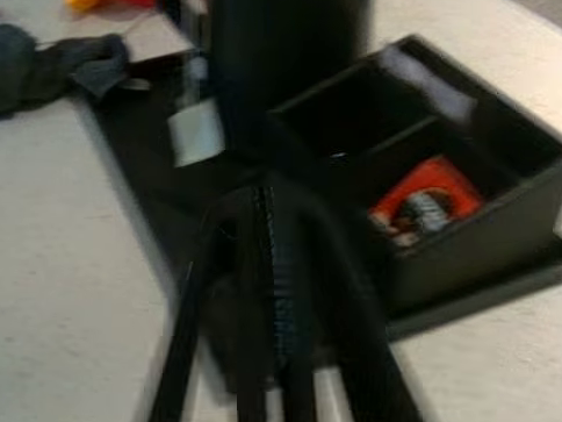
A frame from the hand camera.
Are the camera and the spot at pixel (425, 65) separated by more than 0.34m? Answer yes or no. Yes
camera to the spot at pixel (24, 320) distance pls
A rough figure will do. 0.46m, roughly.
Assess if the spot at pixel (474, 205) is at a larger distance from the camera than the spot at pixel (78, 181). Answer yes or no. No
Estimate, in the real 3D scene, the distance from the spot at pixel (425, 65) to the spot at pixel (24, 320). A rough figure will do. 0.31m or so.
